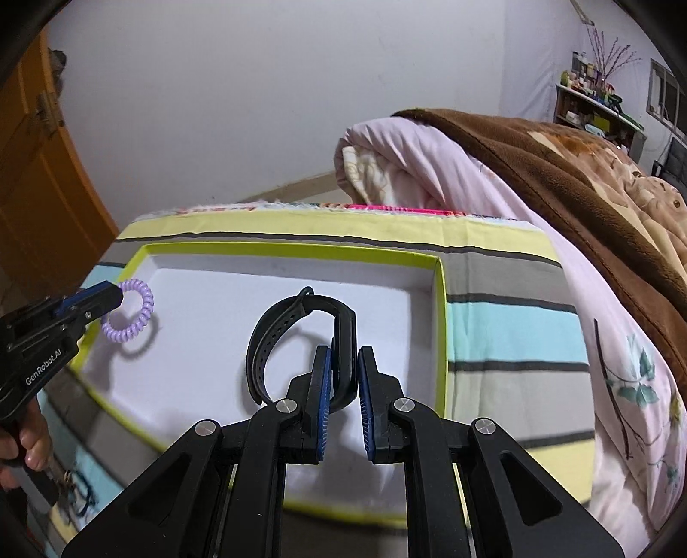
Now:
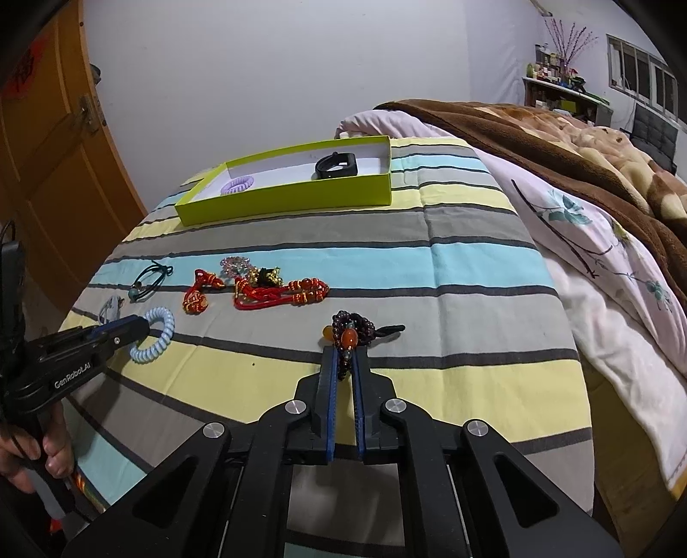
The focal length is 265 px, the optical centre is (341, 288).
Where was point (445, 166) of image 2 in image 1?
[532, 358]
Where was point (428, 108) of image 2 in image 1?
[475, 130]
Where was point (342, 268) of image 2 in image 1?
out of view
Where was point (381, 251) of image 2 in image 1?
out of view
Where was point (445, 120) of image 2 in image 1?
[501, 158]
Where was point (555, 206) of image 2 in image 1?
[632, 378]
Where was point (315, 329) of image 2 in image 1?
out of view
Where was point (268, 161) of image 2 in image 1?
[202, 255]
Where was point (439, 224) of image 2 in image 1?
out of view
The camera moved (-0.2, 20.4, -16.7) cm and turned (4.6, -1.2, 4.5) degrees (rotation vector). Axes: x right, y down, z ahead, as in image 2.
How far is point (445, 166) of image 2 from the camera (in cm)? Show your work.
Same point in image 1: (532, 358)
Lens distortion: too large to triangulate
Estimated depth ≈ 29.8 cm
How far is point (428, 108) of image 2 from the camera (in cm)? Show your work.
Same point in image 1: (475, 130)
Lens distortion: too large to triangulate
Estimated depth ≈ 57.0 cm
